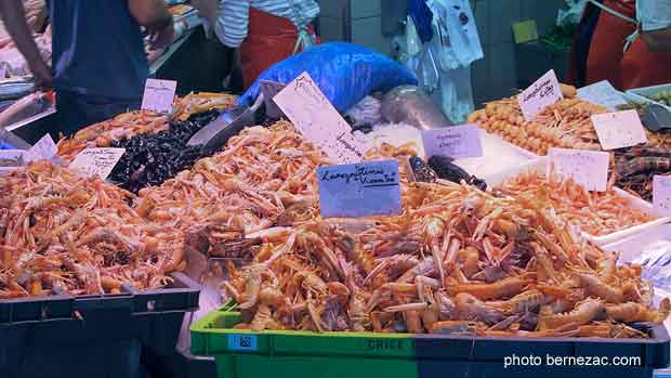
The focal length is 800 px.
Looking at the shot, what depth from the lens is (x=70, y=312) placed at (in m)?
1.95

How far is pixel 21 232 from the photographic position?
2344 millimetres

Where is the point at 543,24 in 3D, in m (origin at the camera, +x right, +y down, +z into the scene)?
(2.11, -1.67, 8.11)

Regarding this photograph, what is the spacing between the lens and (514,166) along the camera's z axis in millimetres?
3092

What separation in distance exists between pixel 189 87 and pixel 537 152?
3448mm

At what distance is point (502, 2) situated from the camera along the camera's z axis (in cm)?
794

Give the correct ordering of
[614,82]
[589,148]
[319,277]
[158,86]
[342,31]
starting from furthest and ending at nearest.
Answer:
[342,31], [614,82], [158,86], [589,148], [319,277]

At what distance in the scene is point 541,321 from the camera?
1609 mm

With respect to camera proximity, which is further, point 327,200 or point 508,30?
point 508,30

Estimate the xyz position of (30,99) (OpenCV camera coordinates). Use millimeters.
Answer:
(-1649, -486, 4328)

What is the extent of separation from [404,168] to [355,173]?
73 cm

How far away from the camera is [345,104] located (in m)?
3.70

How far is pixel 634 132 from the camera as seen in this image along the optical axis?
321 cm

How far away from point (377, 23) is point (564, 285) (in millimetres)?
5642

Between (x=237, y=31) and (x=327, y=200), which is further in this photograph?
(x=237, y=31)

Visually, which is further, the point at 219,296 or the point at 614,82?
the point at 614,82

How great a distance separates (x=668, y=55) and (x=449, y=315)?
142 inches

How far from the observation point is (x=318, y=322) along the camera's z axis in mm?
1631

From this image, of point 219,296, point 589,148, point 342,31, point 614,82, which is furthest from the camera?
point 342,31

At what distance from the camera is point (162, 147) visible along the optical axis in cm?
326

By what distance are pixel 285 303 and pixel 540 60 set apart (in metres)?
6.65

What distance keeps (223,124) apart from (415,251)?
1.74 m

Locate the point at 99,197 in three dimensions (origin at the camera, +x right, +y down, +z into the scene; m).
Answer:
(-0.76, 0.03, 2.58)
